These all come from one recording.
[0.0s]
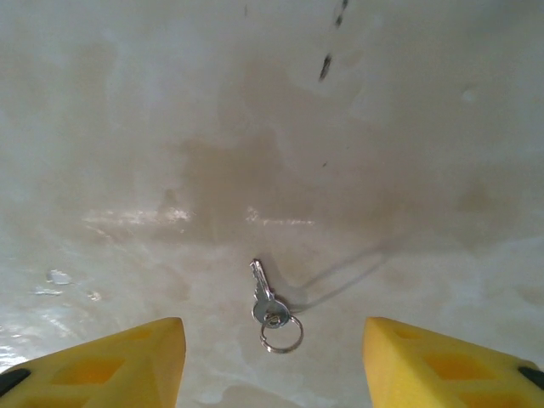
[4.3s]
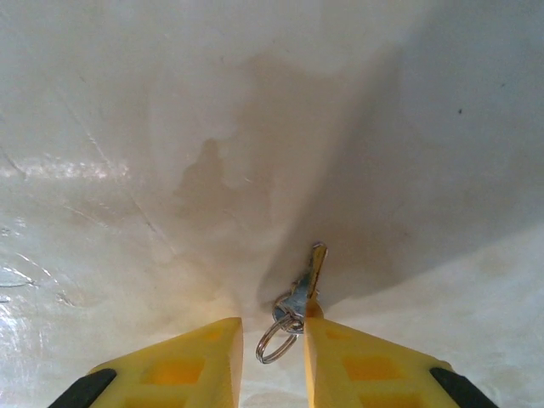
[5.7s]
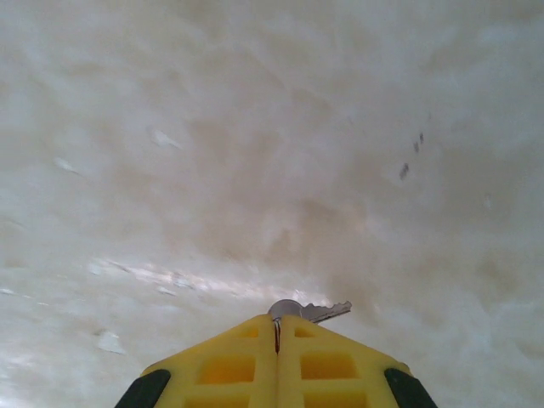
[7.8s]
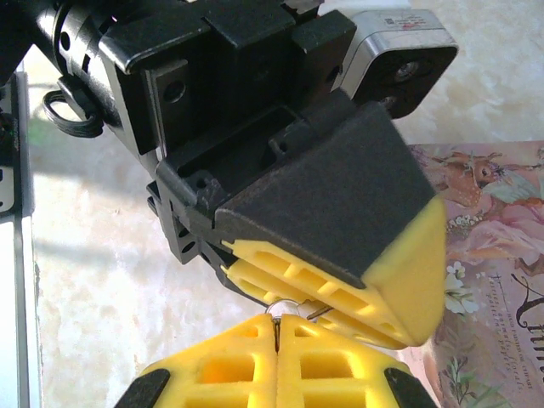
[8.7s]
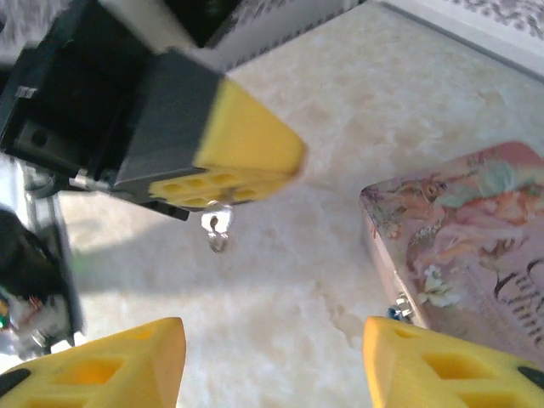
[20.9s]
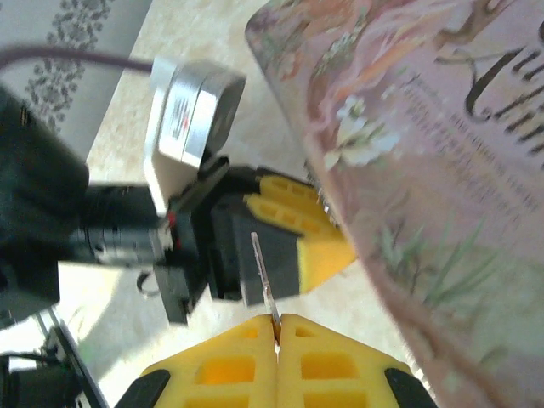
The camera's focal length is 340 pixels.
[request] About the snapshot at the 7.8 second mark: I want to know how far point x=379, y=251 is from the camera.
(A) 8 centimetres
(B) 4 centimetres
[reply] A
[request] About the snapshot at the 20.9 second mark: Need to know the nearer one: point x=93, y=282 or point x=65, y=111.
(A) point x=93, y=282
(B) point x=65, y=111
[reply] A
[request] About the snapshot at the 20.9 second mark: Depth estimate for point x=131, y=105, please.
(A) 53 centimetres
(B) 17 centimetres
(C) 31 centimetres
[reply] A
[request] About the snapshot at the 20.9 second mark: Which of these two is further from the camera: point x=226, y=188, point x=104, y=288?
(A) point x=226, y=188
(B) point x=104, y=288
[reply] B
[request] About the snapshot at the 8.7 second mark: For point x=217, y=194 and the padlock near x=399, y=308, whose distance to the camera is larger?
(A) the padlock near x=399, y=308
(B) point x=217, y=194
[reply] A
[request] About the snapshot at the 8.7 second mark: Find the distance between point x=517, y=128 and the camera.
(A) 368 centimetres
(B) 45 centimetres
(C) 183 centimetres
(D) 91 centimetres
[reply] B
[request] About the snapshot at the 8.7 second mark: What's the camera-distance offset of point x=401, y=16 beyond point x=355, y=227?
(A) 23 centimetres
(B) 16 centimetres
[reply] A
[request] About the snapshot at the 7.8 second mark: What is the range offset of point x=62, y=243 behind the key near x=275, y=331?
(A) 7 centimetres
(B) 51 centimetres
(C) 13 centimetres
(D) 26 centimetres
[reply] D
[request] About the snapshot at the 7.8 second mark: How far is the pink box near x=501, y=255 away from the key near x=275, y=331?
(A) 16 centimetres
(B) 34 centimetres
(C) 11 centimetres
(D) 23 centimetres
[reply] D
